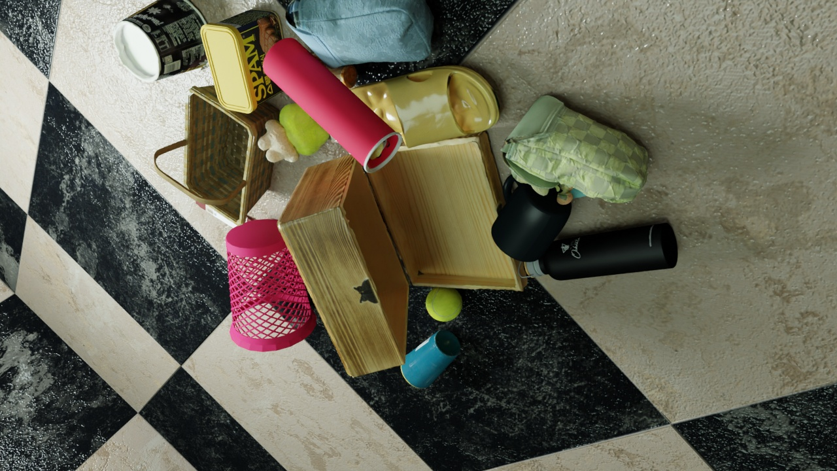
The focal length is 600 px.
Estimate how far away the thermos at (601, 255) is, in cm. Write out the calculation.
Edge pixels: (525, 263), (677, 244)
Actual size parallel to the image plane ~ 22.0 cm
Size in the image = sqrt((677 - 525)**2 + (263 - 244)**2) = 153 px
Distance = focal length * actual size / size in the image = 600 * 22.0 / 153 = 86.3 cm
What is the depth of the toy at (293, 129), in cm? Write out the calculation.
Edge pixels: (310, 117), (267, 160)
Actual size parallel to the image plane ~ 10.2 cm
Size in the image = sqrt((310 - 267)**2 + (160 - 117)**2) = 61 px
Distance = focal length * actual size / size in the image = 600 * 10.2 / 61 = 100.3 cm
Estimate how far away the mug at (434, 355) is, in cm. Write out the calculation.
Edge pixels: (453, 333), (407, 382)
Actual size parallel to the image plane ~ 13.1 cm
Size in the image = sqrt((453 - 407)**2 + (382 - 333)**2) = 67 px
Distance = focal length * actual size / size in the image = 600 * 13.1 / 67 = 117.3 cm
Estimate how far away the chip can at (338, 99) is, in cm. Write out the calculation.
Edge pixels: (272, 46), (390, 159)
Actual size parallel to the image plane ~ 23.1 cm
Size in the image = sqrt((390 - 272)**2 + (159 - 46)**2) = 163 px
Distance = focal length * actual size / size in the image = 600 * 23.1 / 163 = 85.0 cm
